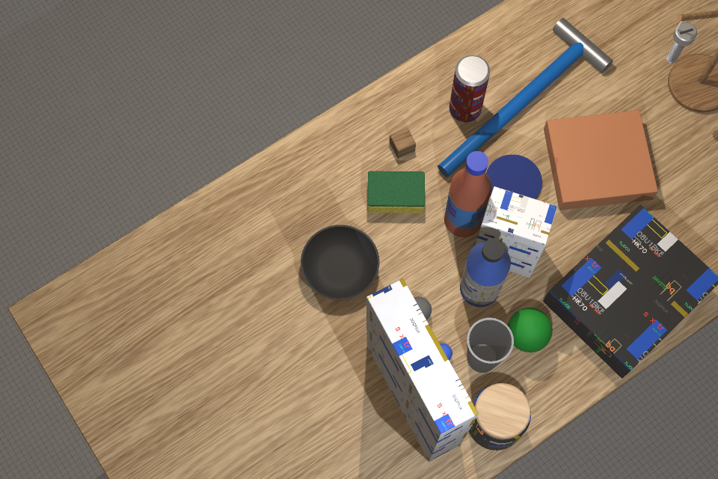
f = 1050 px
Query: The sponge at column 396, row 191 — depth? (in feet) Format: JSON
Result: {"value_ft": 5.4}
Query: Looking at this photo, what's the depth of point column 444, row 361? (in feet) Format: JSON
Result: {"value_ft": 4.3}
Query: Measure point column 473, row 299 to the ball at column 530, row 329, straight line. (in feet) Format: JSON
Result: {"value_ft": 0.3}
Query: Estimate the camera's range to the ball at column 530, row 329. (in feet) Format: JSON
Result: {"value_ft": 5.0}
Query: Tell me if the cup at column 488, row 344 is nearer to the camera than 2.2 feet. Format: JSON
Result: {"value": false}
